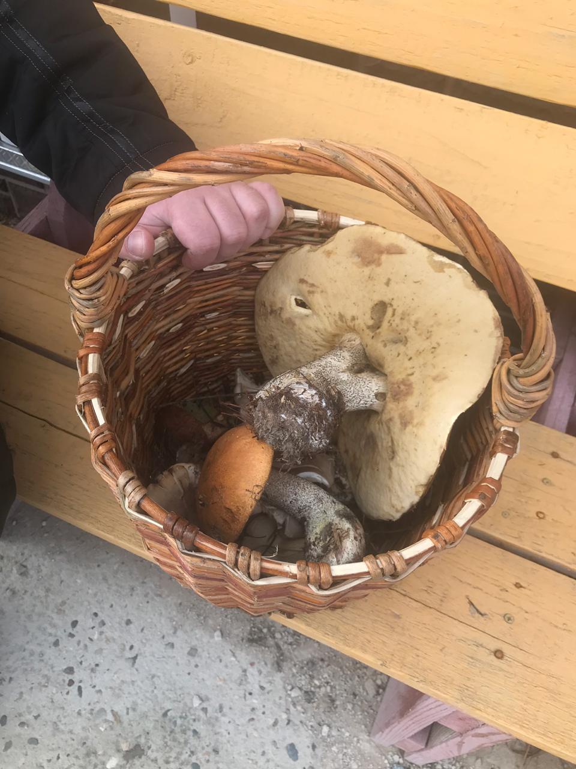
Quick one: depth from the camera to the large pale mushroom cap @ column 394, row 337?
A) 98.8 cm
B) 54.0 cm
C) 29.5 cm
B
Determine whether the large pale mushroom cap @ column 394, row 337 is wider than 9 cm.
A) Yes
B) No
A
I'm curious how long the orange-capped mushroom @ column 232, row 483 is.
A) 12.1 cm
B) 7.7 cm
B
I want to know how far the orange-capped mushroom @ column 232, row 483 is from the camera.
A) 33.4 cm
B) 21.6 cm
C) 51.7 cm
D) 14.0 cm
C
